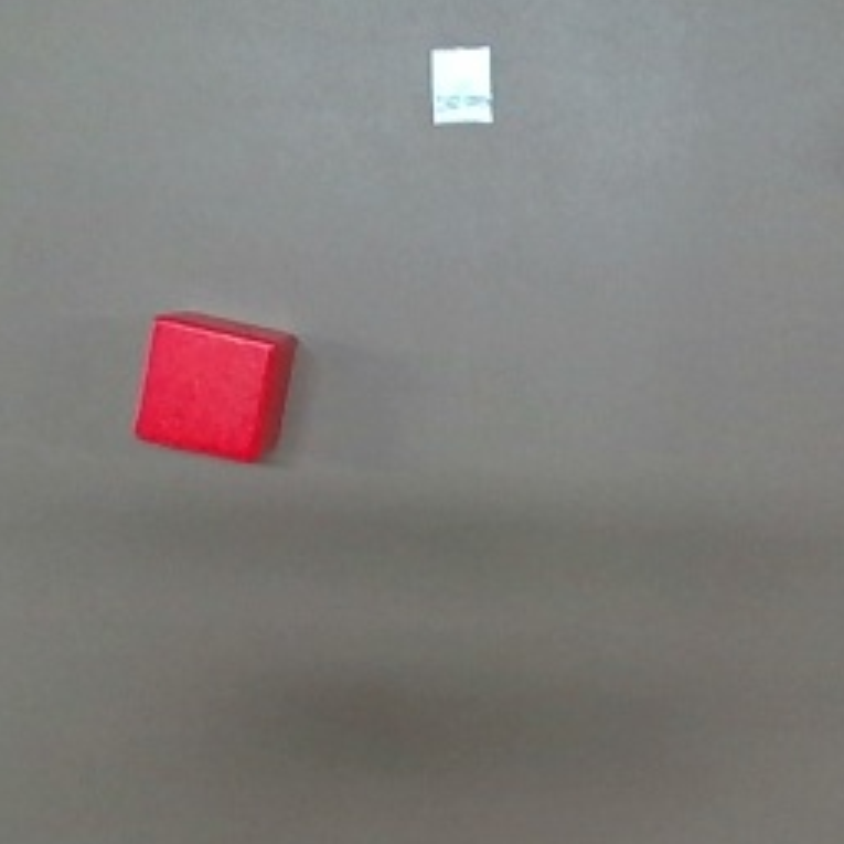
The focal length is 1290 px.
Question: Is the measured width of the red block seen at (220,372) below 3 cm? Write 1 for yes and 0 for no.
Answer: 0

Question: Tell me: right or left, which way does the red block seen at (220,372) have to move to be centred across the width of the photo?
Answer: right

